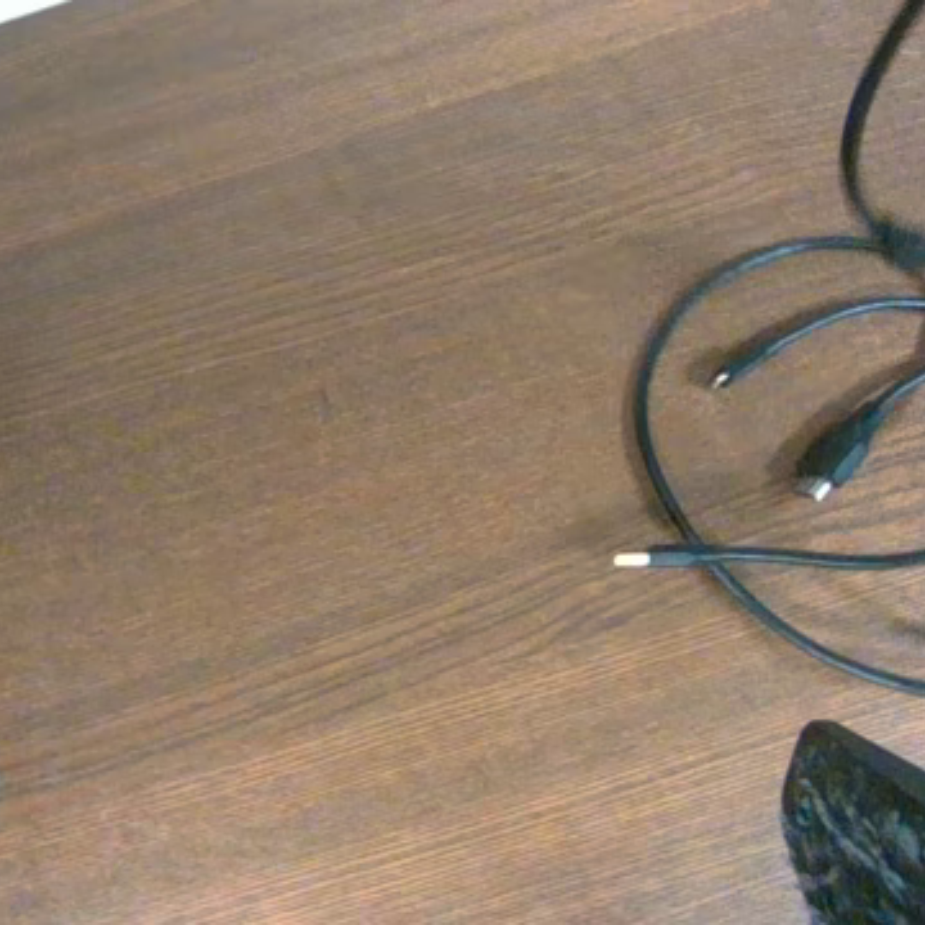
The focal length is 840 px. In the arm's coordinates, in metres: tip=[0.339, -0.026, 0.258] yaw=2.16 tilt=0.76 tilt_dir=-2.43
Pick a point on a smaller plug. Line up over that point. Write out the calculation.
Smaller plug: at (831, 461)
Where the gripper would land: (472, 729)
Gap right in the picture ~ 0.158 m
Gap up in the picture ~ 0.112 m
Picture right, in the arm's axes = (cos(yaw), sin(yaw)) = (cos(2.16), sin(2.16)) = (-0.556, 0.831)
Picture up, in the arm's axes = (-sin(yaw), cos(yaw)) = (-0.831, -0.556)
Move = gap right * picture right + gap up * picture up = 0.158 * (-0.556, 0.831) + 0.112 * (-0.831, -0.556) = (-0.181, 0.069) m
Goal = tip + move = (0.339, -0.026) + (-0.181, 0.069) = (0.158, 0.043) m
Length of the move = sqrt((-0.181)**2 + 0.069**2) = 0.194 m
Lined up to begin with (within 0.02 m)? 0.194 >= 0.02, so no
